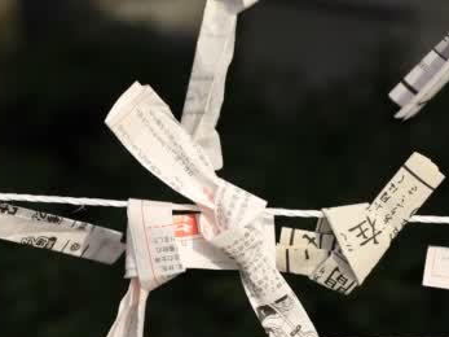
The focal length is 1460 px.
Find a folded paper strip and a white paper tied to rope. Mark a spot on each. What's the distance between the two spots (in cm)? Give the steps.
Folded paper strip: pixel (357, 231), depth ~ 55.4 cm
White paper tied to rope: pixel (7, 218), depth ~ 56.9 cm
Difference in the image plane ~ 13.5 cm
Depth difference = 56.9 - 55.4 = 1.5 cm
Straight-line distance = sqrt(difference in the image plane**2 + depth difference**2) = sqrt(13.5**2 + 1.5**2) = 13.6 cm
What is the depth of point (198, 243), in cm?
55.5
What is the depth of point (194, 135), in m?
0.556
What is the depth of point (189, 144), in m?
0.549
